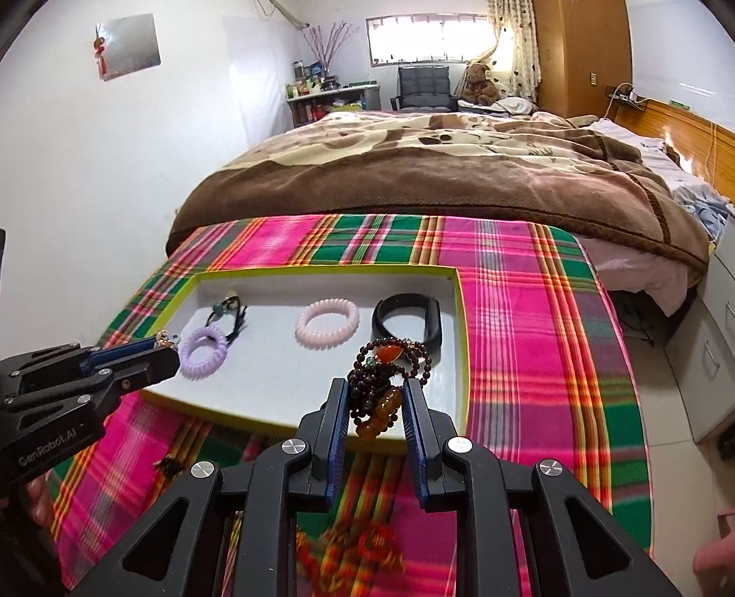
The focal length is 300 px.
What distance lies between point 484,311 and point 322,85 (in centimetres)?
285.8

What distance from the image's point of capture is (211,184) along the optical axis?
2.638ft

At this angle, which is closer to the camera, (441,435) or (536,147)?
(441,435)

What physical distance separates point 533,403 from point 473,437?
5.0 centimetres

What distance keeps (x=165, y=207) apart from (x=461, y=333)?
1.713m

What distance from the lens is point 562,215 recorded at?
1.876 ft

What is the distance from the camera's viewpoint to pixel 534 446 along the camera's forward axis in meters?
0.153

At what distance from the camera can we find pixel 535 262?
29.0 cm

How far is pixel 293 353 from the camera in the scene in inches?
9.39

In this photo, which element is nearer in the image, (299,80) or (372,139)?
(372,139)

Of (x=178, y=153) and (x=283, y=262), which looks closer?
(x=283, y=262)

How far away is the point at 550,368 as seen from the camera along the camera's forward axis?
0.193 m

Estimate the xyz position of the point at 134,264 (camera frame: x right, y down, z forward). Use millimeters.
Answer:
(-1183, -186, 1192)

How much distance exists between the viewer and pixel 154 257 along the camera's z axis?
131.1 cm

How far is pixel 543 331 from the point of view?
221 mm

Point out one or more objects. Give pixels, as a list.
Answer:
- dark beaded bracelet (392, 361)

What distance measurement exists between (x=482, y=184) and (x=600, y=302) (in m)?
0.492

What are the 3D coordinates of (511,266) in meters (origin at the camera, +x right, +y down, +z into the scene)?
(0.151, -0.034, 0.289)
